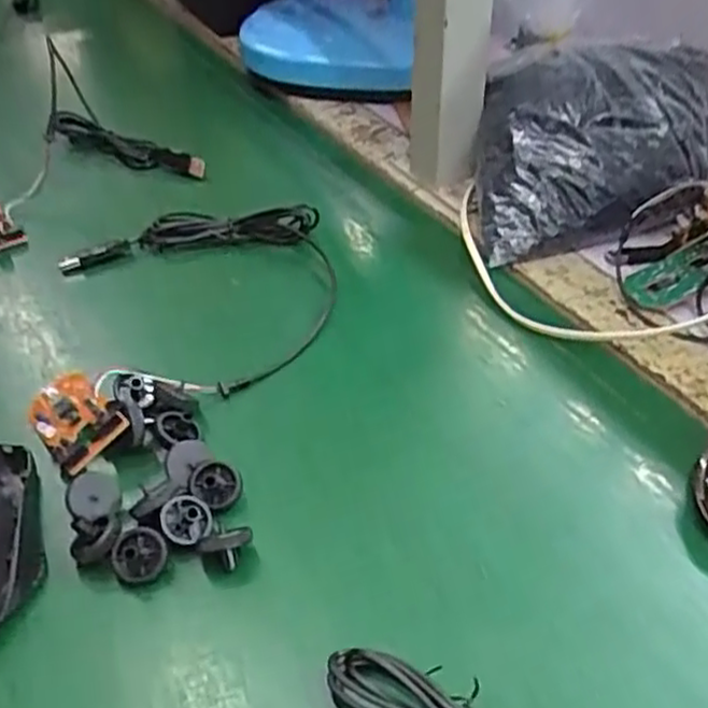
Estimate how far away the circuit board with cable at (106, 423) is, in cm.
44.9
